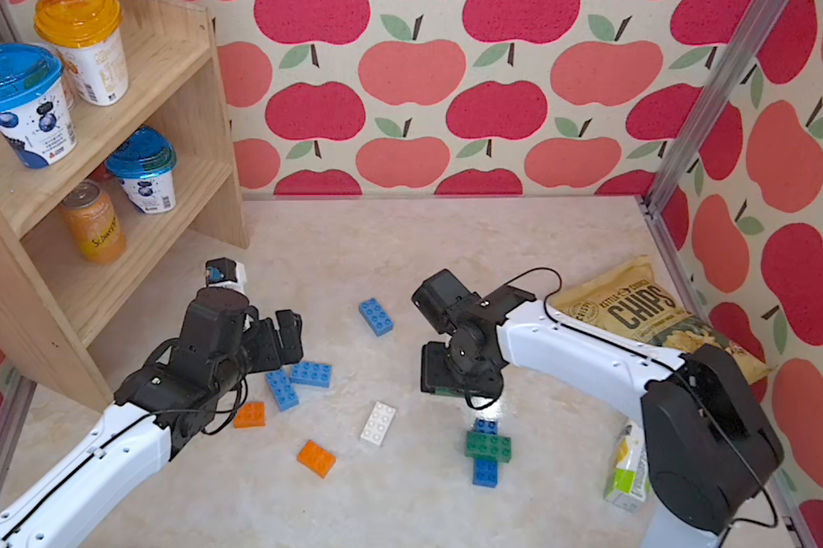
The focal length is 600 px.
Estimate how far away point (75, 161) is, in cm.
67.8
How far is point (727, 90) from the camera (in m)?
1.035
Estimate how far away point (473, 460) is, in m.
0.879
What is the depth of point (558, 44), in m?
1.026
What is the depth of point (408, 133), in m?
1.163
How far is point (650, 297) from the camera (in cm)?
98.6
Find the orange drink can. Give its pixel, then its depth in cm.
(95, 225), 79.9 cm
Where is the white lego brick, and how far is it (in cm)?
(376, 430), 91.1 cm
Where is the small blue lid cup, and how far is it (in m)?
(143, 162), 0.849 m
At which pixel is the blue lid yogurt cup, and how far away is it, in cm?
(27, 97), 59.6 cm
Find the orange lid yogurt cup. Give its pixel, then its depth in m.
(82, 21), 0.663 m
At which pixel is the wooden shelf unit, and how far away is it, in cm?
(67, 262), 85.8 cm
